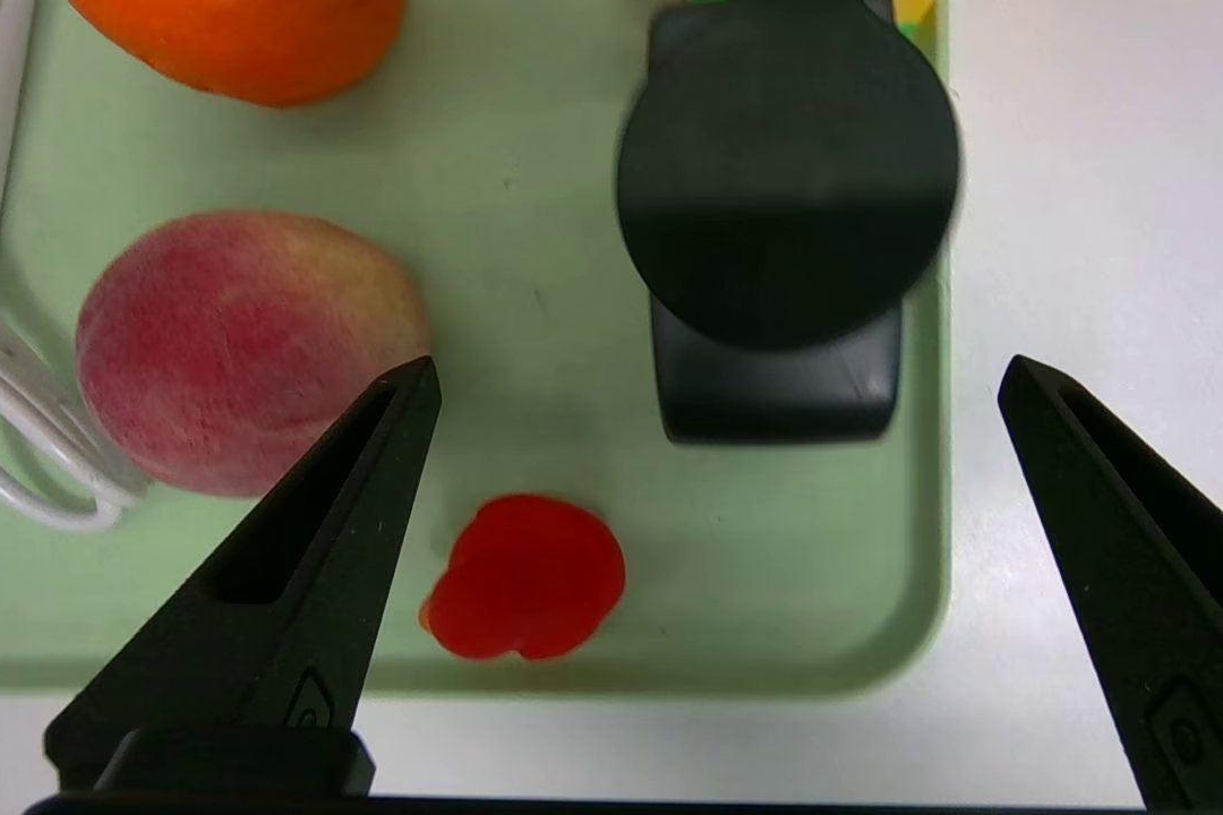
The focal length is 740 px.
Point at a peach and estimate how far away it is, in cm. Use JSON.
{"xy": [253, 312], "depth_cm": 14.8}
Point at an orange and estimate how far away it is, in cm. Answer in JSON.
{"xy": [272, 52], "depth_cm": 16.6}
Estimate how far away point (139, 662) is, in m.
0.070
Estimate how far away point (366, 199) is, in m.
0.213
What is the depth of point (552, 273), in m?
0.210
